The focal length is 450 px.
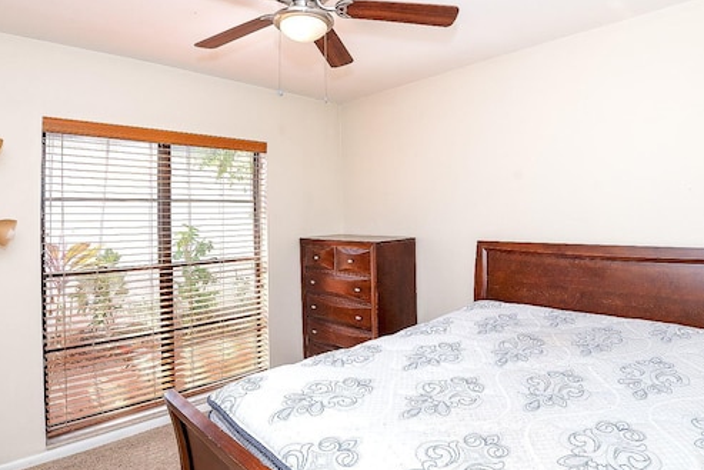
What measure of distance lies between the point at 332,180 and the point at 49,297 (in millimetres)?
2410

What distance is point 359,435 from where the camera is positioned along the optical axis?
1.26 metres

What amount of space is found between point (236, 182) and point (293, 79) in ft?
3.06

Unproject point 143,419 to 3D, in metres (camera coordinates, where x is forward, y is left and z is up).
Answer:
(3.07, 1.43, -1.25)

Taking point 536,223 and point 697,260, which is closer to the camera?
point 697,260

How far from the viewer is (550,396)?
1531mm

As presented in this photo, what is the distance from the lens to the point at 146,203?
3059 millimetres

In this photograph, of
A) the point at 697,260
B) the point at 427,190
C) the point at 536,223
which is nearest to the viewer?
the point at 697,260

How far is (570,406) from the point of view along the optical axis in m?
1.45

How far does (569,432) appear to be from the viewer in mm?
1280

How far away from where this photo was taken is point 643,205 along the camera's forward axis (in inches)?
100

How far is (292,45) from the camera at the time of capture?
2734mm

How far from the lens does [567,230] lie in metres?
2.85

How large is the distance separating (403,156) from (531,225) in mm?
1205

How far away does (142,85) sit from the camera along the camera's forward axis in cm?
297

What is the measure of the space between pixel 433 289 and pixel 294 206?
1363mm

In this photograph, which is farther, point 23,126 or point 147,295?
point 147,295

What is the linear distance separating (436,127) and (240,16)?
1754mm

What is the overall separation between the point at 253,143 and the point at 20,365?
2120 millimetres

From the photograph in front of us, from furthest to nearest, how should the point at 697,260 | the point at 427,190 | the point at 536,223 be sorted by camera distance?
the point at 427,190
the point at 536,223
the point at 697,260

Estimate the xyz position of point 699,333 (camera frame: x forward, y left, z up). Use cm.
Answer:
(214, -160, -45)

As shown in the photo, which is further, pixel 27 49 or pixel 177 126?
pixel 177 126

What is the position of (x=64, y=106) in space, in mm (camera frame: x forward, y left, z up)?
(2670, 1787, 801)
